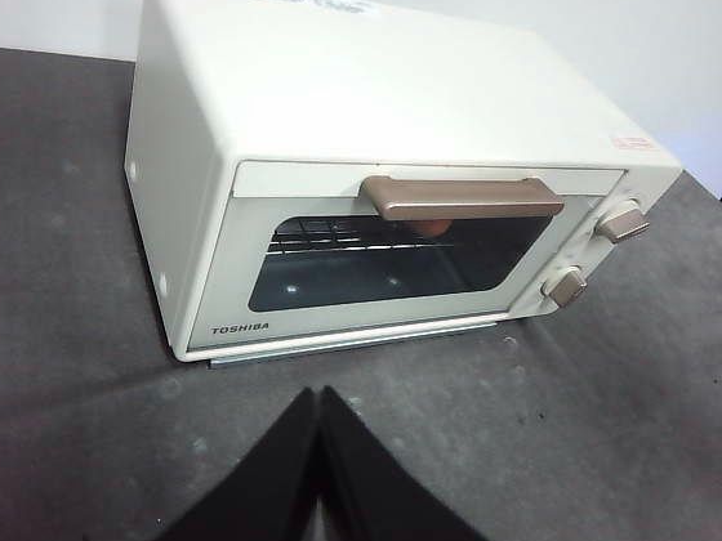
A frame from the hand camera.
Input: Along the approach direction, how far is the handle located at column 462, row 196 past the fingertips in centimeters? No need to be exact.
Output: Still 22cm.
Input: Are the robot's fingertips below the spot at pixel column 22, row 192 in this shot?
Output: Yes.
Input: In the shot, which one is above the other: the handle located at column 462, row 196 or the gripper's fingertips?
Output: The handle located at column 462, row 196 appears above the gripper's fingertips in the shot.
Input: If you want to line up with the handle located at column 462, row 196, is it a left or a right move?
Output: Confirmed: right.
